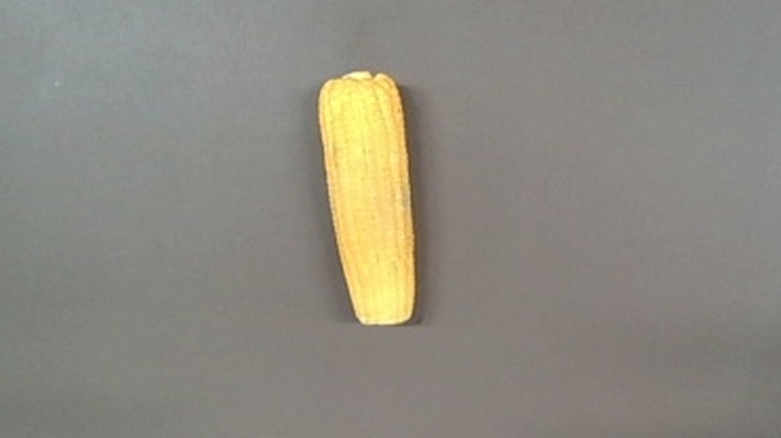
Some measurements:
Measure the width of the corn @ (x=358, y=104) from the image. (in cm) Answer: 4.7 centimetres
